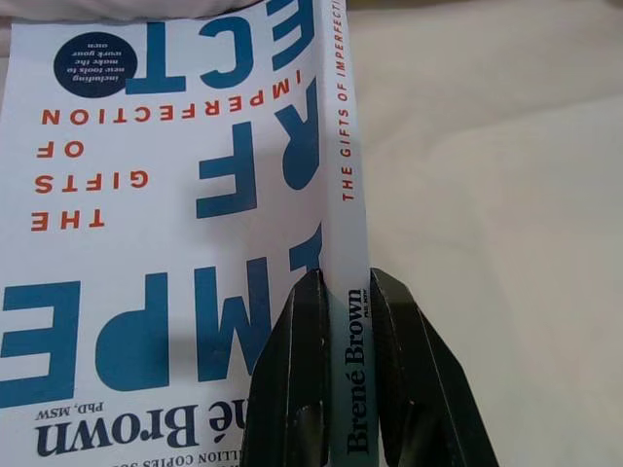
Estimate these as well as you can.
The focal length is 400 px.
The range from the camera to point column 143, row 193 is 148 mm.
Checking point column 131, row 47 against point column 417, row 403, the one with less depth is point column 417, row 403.
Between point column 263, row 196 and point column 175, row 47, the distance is 87 mm.
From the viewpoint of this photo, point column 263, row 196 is 147 mm away.
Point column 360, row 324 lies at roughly 86 mm from the camera.
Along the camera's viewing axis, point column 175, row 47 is 176 mm out.
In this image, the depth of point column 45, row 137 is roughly 154 mm.
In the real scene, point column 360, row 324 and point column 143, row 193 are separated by 103 mm, point to point.
